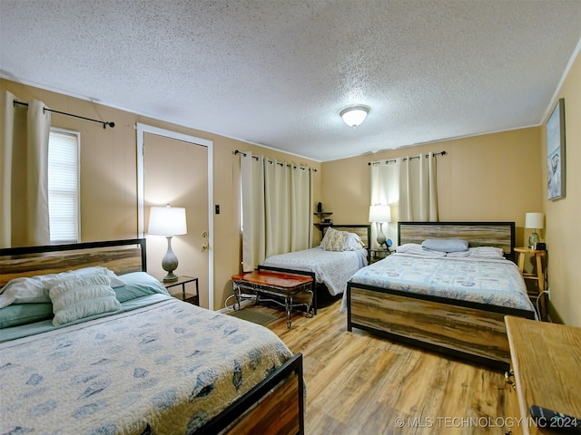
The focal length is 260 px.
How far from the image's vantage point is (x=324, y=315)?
11.1 feet

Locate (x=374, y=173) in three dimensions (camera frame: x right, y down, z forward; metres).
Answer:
(1.54, -0.81, 4.74)

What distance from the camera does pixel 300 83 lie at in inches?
87.7

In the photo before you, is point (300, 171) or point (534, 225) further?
point (300, 171)

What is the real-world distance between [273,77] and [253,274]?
254cm

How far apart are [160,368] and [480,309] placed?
2.42 m

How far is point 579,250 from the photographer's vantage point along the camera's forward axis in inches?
72.7

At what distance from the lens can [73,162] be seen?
2.35 meters

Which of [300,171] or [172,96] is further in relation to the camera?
[300,171]

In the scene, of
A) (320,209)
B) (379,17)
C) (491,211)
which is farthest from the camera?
(320,209)

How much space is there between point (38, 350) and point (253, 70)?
2192 mm

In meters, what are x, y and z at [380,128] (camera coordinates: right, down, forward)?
(1.21, -1.20, 3.45)

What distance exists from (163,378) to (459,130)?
4.30m

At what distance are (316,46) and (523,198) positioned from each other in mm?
3616

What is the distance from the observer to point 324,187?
554 centimetres

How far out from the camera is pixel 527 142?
11.4ft

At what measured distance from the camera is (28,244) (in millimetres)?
2068

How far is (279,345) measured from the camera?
1438 mm

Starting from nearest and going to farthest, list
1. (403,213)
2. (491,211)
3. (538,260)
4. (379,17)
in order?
1. (379,17)
2. (538,260)
3. (491,211)
4. (403,213)

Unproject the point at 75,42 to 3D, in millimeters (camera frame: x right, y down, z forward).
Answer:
(-1398, -1144, 1679)

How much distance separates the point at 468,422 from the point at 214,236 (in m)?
3.06

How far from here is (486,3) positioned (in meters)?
1.41
